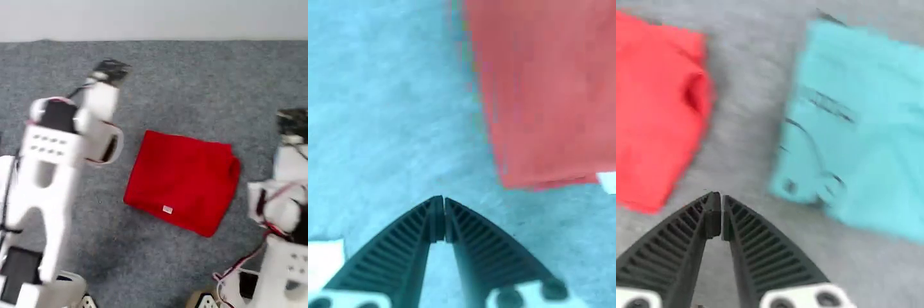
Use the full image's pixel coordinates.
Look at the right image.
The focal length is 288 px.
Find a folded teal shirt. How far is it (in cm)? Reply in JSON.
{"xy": [862, 122], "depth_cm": 26.1}
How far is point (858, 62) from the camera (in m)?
0.257
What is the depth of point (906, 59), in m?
0.253
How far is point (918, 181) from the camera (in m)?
0.240
